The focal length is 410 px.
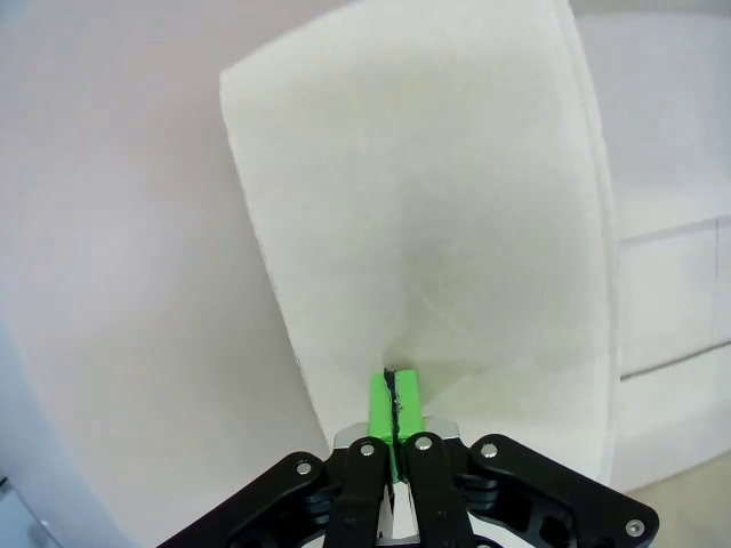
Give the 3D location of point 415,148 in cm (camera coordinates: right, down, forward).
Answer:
(1.7, -4.3, 13.3)

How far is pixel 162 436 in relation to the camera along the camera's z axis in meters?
0.299

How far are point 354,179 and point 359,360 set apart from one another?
0.070 m

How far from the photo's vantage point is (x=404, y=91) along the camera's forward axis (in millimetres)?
128

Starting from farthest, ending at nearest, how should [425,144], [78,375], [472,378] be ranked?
[78,375], [472,378], [425,144]

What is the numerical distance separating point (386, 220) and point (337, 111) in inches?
1.67

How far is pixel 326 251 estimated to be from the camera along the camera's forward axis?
0.502 feet

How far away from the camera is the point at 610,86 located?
6.90 inches

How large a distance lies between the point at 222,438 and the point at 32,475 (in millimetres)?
405

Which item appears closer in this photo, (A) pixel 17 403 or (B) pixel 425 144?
(B) pixel 425 144

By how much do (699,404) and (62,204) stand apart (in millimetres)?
497

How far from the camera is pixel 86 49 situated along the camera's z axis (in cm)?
20.4

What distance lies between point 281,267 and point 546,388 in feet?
0.372

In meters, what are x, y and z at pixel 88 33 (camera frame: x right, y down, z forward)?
(-0.188, -0.167, 0.200)

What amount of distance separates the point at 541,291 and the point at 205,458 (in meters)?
0.289

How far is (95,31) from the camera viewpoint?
0.654 feet

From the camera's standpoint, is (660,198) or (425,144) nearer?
(425,144)

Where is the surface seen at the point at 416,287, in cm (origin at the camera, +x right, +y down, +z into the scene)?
(1.9, 0.3, 14.7)

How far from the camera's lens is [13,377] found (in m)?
0.323

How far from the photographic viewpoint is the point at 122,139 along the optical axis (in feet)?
0.729

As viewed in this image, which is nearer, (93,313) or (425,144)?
(425,144)

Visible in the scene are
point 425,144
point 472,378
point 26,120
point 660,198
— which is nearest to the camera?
point 425,144

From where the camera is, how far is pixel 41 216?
0.822ft
